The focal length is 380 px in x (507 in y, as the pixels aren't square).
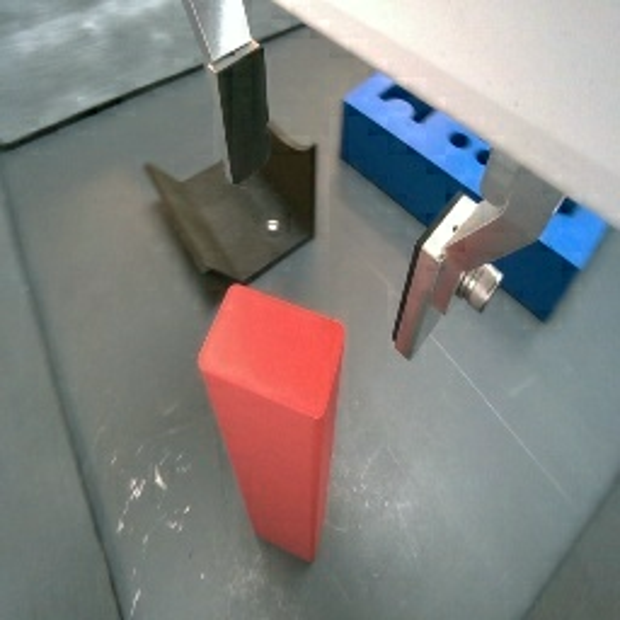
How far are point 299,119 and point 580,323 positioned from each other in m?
0.314

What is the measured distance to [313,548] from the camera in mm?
204

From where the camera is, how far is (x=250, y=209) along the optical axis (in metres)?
0.355

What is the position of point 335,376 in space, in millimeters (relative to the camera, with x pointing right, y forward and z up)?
(10, 113, -15)

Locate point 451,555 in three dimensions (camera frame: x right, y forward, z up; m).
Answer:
(0.089, 0.225, -0.111)

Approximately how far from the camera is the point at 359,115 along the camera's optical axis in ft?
1.171

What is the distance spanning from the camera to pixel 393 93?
380 millimetres

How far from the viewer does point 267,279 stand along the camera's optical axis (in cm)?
32.4

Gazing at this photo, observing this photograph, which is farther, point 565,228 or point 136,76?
point 136,76

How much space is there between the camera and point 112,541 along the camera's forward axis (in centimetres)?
23.0

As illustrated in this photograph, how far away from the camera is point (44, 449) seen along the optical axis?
0.770 ft

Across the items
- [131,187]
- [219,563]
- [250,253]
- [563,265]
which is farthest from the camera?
[131,187]

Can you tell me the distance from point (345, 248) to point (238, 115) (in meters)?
0.212

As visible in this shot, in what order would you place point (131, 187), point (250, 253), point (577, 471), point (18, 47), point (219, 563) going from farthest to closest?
point (18, 47)
point (131, 187)
point (250, 253)
point (577, 471)
point (219, 563)

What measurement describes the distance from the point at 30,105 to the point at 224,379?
44.7cm

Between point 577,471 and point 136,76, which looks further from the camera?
point 136,76

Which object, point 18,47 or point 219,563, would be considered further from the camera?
point 18,47

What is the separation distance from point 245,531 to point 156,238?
216mm

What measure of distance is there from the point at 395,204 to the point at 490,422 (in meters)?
0.176

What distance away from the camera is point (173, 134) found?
1.383 ft

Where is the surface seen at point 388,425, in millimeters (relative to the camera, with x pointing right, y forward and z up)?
(60, 263, -60)

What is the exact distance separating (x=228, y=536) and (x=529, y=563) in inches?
7.12

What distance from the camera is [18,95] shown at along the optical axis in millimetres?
406
